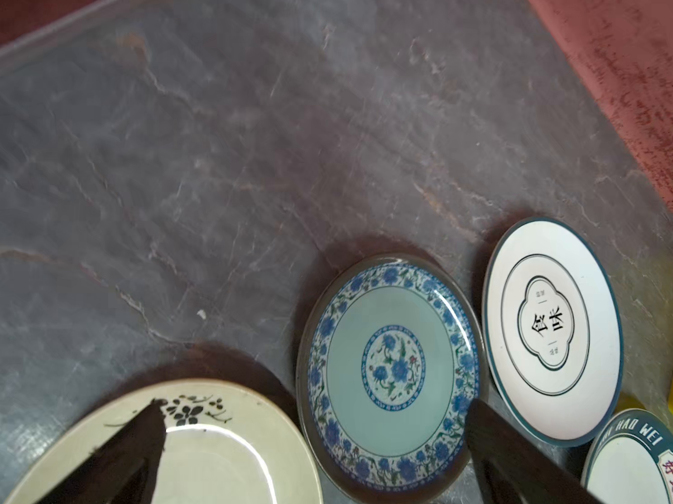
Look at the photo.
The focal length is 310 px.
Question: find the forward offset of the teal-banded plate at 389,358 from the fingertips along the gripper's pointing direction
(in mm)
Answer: 101 mm.

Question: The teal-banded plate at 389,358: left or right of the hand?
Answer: Right.

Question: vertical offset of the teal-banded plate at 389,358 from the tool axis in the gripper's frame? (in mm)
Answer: Down by 83 mm.

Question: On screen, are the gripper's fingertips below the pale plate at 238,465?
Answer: No.

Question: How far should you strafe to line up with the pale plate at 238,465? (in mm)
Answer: Left by 43 mm.

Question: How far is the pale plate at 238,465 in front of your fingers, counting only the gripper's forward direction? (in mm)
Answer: 38 mm.

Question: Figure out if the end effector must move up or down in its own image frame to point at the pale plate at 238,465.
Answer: Down.

